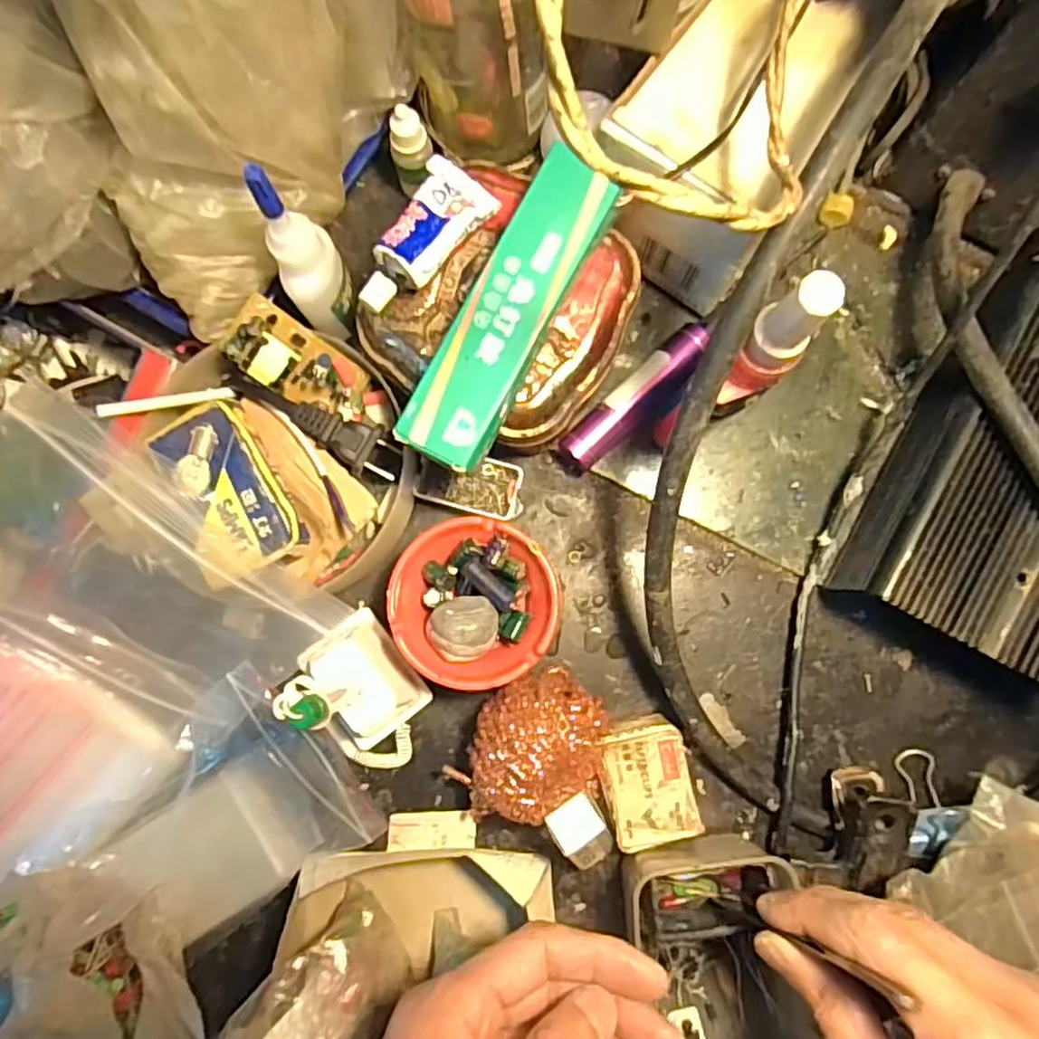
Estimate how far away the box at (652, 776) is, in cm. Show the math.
Edges: (631, 720), (661, 846)
Actual span ≈ 6.4 cm
Apparent span = √((661 - 631)² + (846 - 720)²) = 130 px
Focal length ≈ 700 px
Depth = focal length · actual span / apparent span = 700 · 6.4 / 130 = 34.5 cm
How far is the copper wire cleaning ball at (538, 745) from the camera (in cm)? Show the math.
Edges: (538, 667), (538, 826)
Actual span ≈ 7.4 cm
Apparent span = 826 - 667 = 159 px
Depth = focal length · actual span / apparent span = 700 · 7.4 / 159 = 32.6 cm
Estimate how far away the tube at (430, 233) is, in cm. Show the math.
Edges: (470, 177), (366, 307)
Actual span ≈ 7.4 cm
Apparent span = √((470 - 366)² + (307 - 177)²) = 166 px
Depth = focal length · actual span / apparent span = 700 · 7.4 / 166 = 31.2 cm
